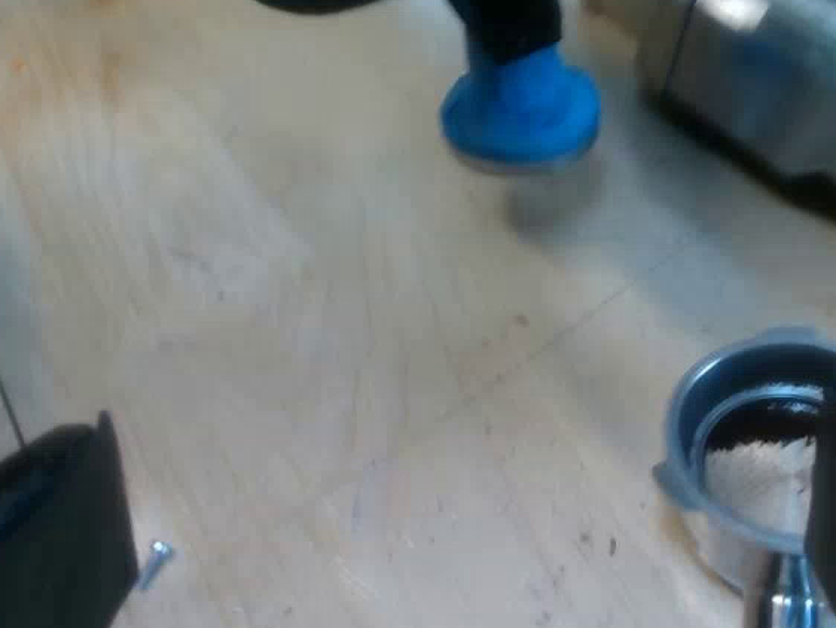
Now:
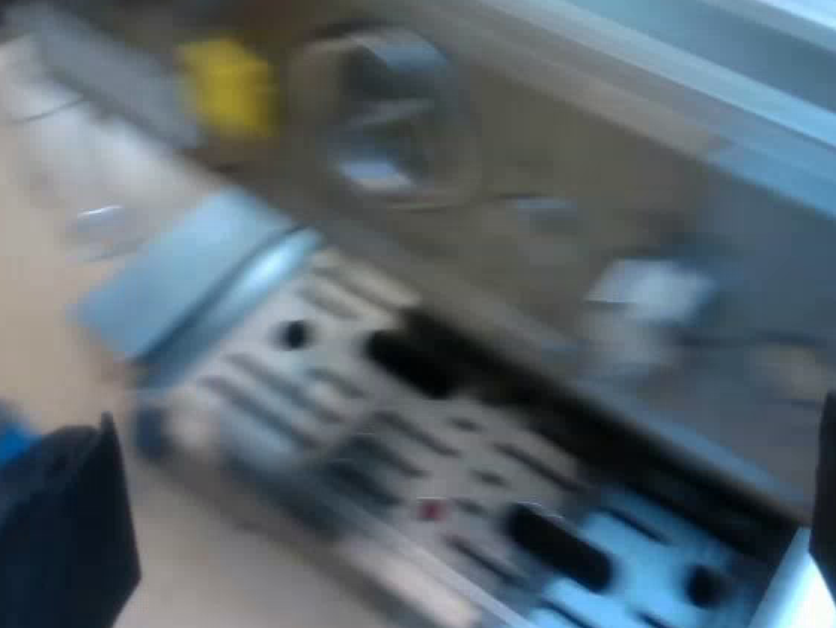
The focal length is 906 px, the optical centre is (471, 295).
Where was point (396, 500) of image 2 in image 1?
out of view
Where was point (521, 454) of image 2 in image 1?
out of view
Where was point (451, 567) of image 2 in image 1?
out of view
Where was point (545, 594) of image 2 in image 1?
out of view
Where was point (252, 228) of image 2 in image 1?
out of view
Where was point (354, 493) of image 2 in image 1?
out of view
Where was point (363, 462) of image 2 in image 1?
out of view
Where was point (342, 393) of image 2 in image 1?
out of view
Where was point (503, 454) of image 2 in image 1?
out of view
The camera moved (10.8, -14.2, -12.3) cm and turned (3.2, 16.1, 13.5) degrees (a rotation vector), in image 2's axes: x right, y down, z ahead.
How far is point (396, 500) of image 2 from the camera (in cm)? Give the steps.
In image 1: out of view, so can't triangulate
Depth by eye ≈ 39.1 cm
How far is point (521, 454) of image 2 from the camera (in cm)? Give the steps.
In image 1: out of view, so can't triangulate
Depth by eye ≈ 40.2 cm
